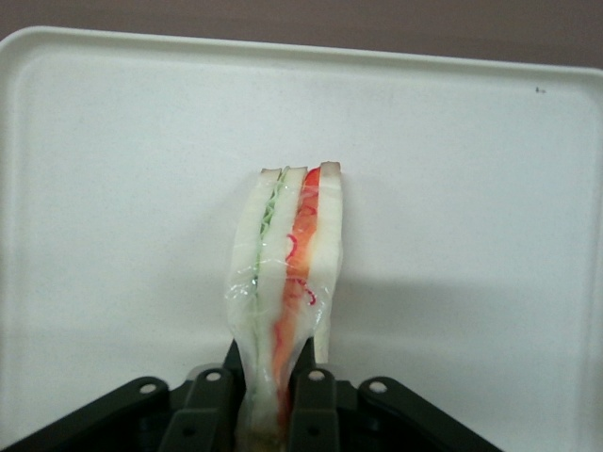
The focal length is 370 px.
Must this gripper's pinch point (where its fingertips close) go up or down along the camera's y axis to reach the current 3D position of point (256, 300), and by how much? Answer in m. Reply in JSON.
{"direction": "up", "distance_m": 0.027}

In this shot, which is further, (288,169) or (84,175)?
(84,175)

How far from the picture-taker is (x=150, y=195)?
219 millimetres

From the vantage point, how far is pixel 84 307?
220 mm

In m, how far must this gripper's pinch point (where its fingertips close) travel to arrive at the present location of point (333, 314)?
0.066

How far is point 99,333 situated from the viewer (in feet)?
0.724

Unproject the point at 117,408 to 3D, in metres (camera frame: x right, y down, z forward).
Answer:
(-0.052, 0.049, 0.101)

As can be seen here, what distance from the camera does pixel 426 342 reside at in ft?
0.739

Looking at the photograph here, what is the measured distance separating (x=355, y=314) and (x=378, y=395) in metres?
0.119

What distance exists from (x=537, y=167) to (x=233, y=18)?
0.208 metres

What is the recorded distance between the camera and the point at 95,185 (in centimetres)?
21.8

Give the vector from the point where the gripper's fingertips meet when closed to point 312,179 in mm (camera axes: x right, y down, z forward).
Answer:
(16, -76, 7)

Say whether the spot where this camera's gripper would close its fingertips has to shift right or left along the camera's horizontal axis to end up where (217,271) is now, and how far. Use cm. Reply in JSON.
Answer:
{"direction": "left", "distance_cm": 4.1}

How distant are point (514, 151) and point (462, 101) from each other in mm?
45

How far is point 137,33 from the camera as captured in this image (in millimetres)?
219

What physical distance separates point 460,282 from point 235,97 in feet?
0.584

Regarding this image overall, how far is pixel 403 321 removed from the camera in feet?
0.736

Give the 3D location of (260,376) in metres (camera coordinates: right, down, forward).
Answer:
(-0.015, 0.049, 0.124)

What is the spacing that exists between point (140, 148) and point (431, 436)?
0.684 feet

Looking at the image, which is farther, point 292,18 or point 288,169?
point 292,18

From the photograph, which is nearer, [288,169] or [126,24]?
[288,169]

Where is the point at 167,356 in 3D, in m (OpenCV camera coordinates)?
(-0.084, 0.077, 0.222)

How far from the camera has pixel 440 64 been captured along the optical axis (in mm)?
218

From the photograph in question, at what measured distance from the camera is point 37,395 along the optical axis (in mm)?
220

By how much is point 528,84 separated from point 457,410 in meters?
0.207
